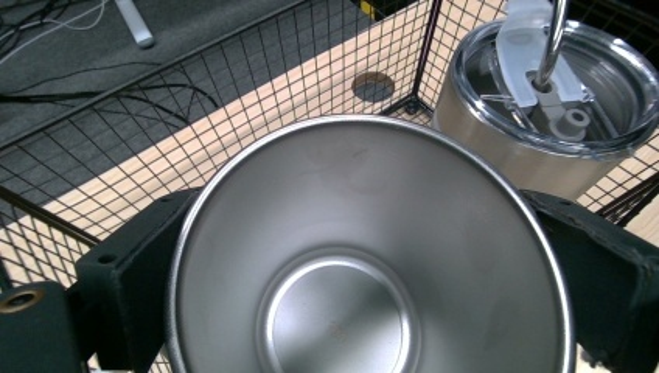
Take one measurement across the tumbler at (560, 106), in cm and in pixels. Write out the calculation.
Real size: about 8.2 cm
Edge pixels: (465, 38), (629, 155)
Apparent size = sqrt((629 - 465)^2 + (155 - 38)^2) = 201 px
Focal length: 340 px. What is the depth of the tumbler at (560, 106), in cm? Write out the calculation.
Depth = focal length * real size / apparent size = 340 * 8.2 / 201 = 13.9 cm
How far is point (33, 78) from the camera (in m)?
1.296
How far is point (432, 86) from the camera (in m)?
0.382
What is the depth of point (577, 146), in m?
0.127
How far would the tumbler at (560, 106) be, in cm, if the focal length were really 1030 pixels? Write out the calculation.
Depth = focal length * real size / apparent size = 1030 * 8.2 / 201 = 42.0 cm
